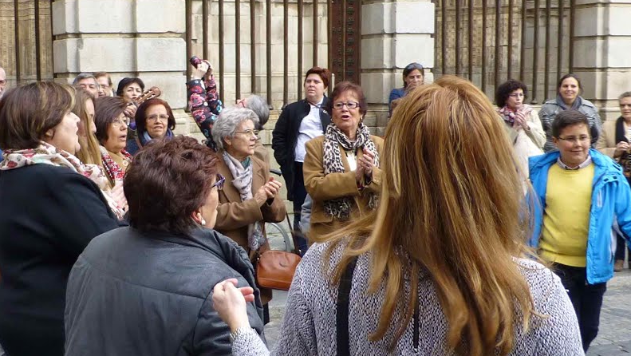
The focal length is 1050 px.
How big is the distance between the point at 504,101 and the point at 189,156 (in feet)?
22.0

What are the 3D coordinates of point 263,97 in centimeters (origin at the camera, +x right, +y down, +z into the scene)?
(-57, -88, 1154)

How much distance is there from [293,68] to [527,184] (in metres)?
10.8

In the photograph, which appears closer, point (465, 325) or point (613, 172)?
point (465, 325)

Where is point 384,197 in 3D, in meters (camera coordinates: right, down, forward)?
(0.13, 0.04, 2.02)

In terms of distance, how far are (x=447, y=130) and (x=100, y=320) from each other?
1.11 meters

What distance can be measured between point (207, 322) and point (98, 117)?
385 centimetres

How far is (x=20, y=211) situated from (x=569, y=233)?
310 centimetres

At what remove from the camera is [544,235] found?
556 cm

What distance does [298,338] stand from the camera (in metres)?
2.15

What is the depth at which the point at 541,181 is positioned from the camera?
18.3 ft

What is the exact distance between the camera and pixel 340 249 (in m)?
2.09

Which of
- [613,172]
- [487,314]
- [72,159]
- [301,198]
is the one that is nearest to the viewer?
[487,314]

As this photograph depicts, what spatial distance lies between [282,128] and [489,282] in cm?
784

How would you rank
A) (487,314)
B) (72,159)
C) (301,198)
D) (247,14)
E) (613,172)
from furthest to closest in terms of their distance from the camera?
(247,14) → (301,198) → (613,172) → (72,159) → (487,314)

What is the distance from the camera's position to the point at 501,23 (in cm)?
1374

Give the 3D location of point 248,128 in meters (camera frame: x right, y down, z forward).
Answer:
(-0.40, -0.30, 6.28)

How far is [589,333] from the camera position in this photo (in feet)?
18.8

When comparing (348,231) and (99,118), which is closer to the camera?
(348,231)

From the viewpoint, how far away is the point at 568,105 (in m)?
10.6

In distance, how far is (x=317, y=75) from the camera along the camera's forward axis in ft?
31.0

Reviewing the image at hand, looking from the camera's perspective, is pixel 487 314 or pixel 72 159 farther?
pixel 72 159

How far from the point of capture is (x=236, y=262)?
9.50ft
